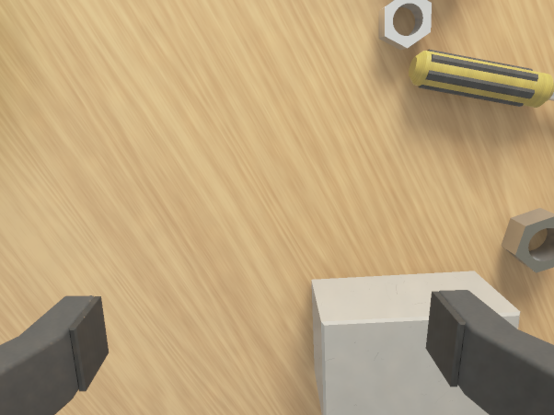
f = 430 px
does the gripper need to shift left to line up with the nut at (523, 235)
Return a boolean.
False
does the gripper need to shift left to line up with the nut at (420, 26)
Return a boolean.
False
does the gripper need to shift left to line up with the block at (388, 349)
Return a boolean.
False
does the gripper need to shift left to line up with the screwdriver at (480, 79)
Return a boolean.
False
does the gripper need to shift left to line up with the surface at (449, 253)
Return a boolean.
False
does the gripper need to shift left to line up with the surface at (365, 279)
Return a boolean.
False
